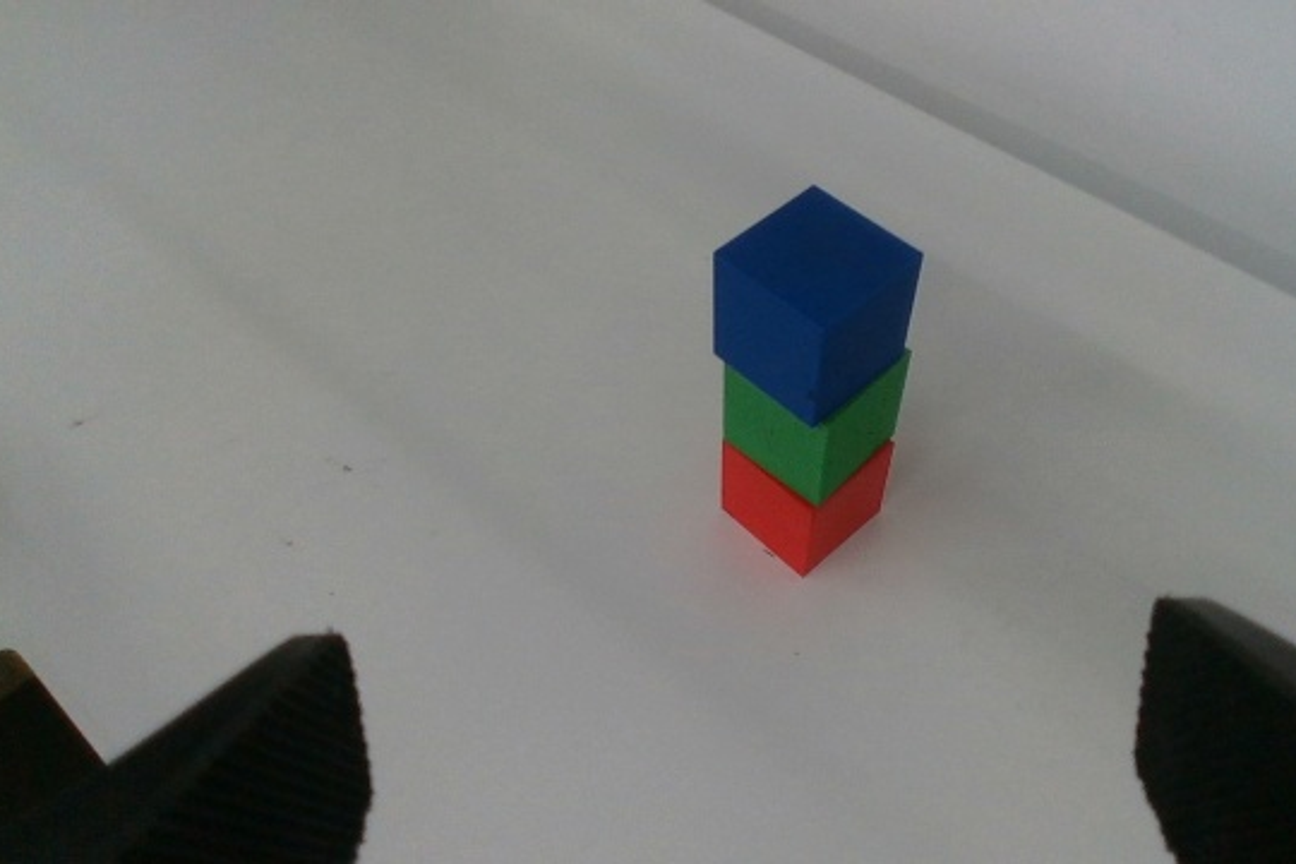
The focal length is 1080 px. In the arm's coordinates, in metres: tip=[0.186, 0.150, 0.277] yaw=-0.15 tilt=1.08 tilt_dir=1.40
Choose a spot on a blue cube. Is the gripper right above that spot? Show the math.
Blue cube: at (817, 274)
Where the gripper would land: below the picture
Offset right in the picture ≈ 0.032 m
Offset up in the picture ≈ 0.218 m
Picture right, in the arm's axes = (cos(yaw), sin(yaw)) = (cos(-0.15), sin(-0.15)) = (0.989, -0.149)
Picture up, in the arm's axes = (-sin(yaw), cos(yaw)) = (0.149, 0.989)
Move = offset right · picture right + offset up · picture up = 0.032 · (0.989, -0.149) + 0.218 · (0.149, 0.989) = (0.064, 0.211) m
Goal = tip + move = (0.186, 0.150) + (0.064, 0.211) = (0.250, 0.361) m
Distance to move = √(0.064² + 0.211²) = 0.220 m
Lined up (within 0.02 m)? 0.220 ≥ 0.02, so no
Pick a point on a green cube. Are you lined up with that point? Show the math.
Green cube: at (812, 457)
Where the gripper would land: below the picture
Offset right in the picture ≈ 0.036 m
Offset up in the picture ≈ 0.201 m
Picture right, in the arm's axes = (cos(yaw), sin(yaw)) = (cos(-0.15), sin(-0.15)) = (0.989, -0.149)
Picture up, in the arm's axes = (-sin(yaw), cos(yaw)) = (0.149, 0.989)
Move = offset right · picture right + offset up · picture up = 0.036 · (0.989, -0.149) + 0.201 · (0.149, 0.989) = (0.066, 0.193) m
Goal = tip + move = (0.186, 0.150) + (0.066, 0.193) = (0.252, 0.343) m
Distance to move = √(0.066² + 0.193²) = 0.204 m
Lined up (within 0.02 m)? 0.204 ≥ 0.02, so no
